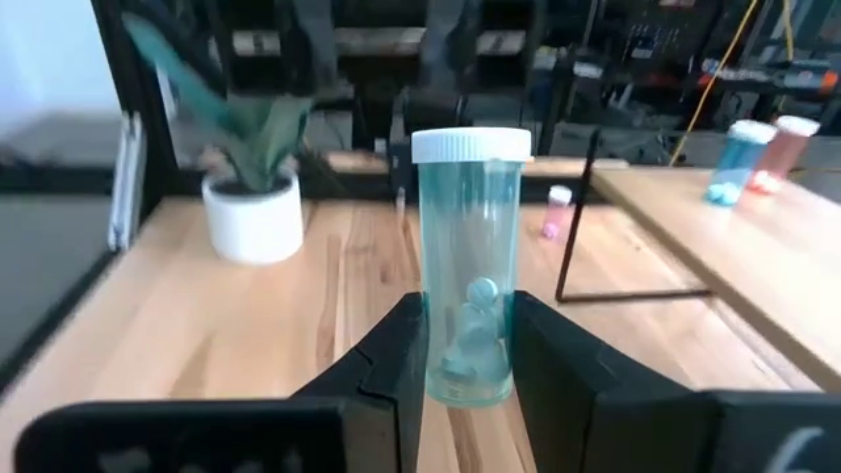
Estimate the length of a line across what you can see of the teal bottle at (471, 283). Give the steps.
Actual span ≈ 6.5 cm
Edge pixels: (471, 128), (471, 406)
Apparent span = 406 - 128 = 278 px
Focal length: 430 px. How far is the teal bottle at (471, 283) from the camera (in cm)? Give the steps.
Distance = focal length × actual span / apparent span = 430 × 6.5 / 278 = 10.1 cm
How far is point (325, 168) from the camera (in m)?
0.576
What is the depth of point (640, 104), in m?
3.005
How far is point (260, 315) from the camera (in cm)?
39.0
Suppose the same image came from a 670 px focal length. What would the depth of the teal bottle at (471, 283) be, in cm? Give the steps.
Distance = focal length × actual span / apparent span = 670 × 6.5 / 278 = 15.7 cm
